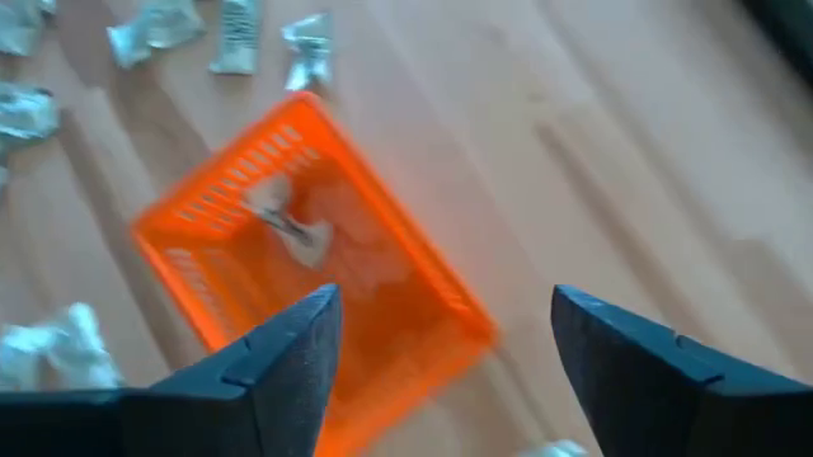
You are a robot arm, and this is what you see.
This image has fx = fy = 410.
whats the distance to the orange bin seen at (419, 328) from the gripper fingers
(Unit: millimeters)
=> 134 millimeters.
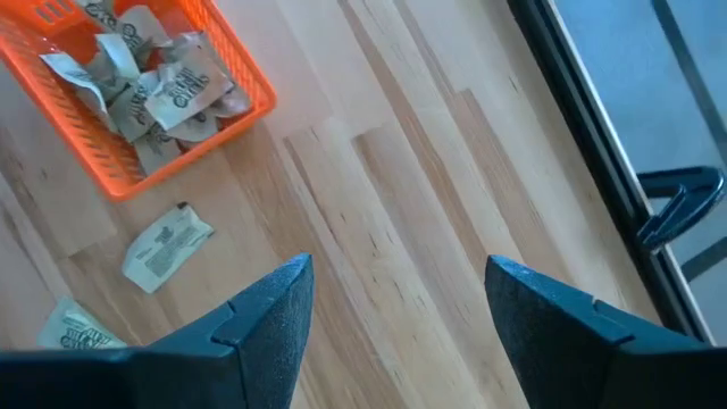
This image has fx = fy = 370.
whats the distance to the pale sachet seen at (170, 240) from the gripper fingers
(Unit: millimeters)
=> 214 millimeters.
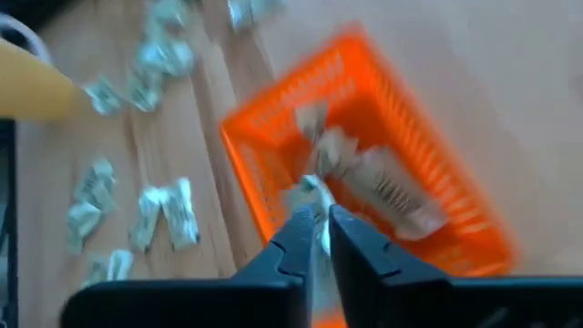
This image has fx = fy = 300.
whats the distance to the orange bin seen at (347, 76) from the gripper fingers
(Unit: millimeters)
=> 130 millimeters.
